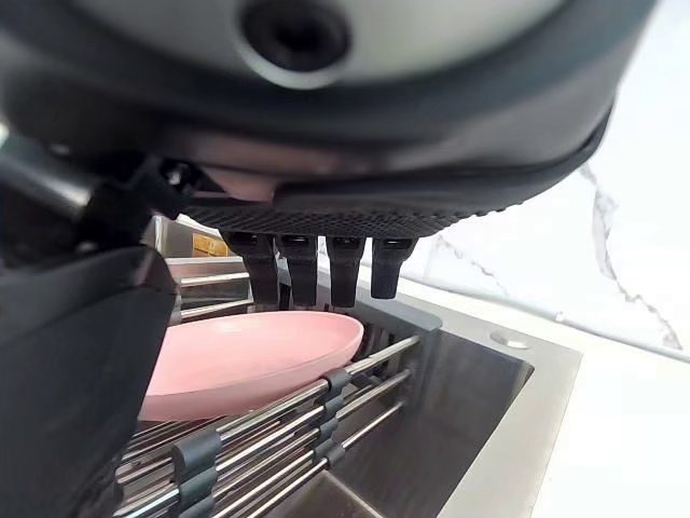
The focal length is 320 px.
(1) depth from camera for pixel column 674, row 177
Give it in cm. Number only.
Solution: 27.3
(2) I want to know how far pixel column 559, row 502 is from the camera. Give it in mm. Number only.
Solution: 121
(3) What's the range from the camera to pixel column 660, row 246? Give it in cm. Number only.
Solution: 28.7
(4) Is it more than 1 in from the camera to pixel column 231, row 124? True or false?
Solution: True.
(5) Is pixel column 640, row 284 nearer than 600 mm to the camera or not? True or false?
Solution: True.
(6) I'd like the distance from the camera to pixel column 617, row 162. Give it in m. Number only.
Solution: 0.297
